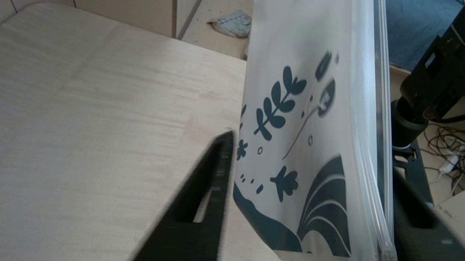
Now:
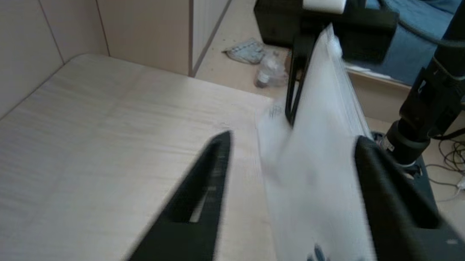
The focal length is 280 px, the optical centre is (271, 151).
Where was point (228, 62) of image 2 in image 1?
[213, 34]
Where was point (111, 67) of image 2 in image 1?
[78, 21]
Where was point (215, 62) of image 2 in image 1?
[200, 33]
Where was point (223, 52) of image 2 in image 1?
[208, 23]
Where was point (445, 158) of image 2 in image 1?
[429, 142]
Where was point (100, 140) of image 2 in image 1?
[63, 106]
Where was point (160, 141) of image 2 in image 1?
[137, 110]
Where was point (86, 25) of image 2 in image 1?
out of view
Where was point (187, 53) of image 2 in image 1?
[171, 9]
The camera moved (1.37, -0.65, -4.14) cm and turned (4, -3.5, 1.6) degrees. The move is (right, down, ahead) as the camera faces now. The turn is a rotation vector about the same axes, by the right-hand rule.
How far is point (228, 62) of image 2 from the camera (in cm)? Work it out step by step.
In image 1: (213, 34)
Lens distortion: small
Without the rotation = (213, 34) rotated by (-4, 3.5, -1.6) degrees = (229, 59)
Disparity in y = 59 - 62 = -3 px, too small to triangulate
Estimated depth: about 166.2 cm
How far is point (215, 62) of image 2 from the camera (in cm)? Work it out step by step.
In image 1: (200, 33)
Lens distortion: small
Without the rotation = (200, 33) rotated by (-4, 3.5, -1.6) degrees = (217, 59)
Disparity in y = 59 - 62 = -3 px, too small to triangulate
Estimated depth: about 163.9 cm
